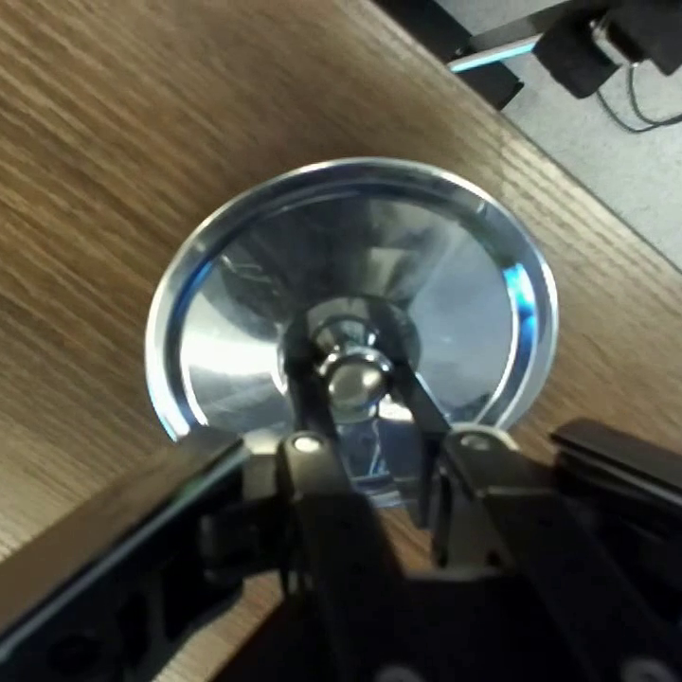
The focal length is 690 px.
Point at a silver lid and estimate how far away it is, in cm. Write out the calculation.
Pixel: (362, 233)
Edge pixels: (172, 264), (547, 372)
Size in pixels = √((547 - 172)² + (372 - 264)²) = 390 px
Actual size ≈ 9.6 cm
Depth = focal length × actual size / size in pixels = 690 × 9.6 / 390 = 17.0 cm
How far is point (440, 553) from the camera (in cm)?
12.7
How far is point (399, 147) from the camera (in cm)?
16.4
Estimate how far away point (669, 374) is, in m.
0.18
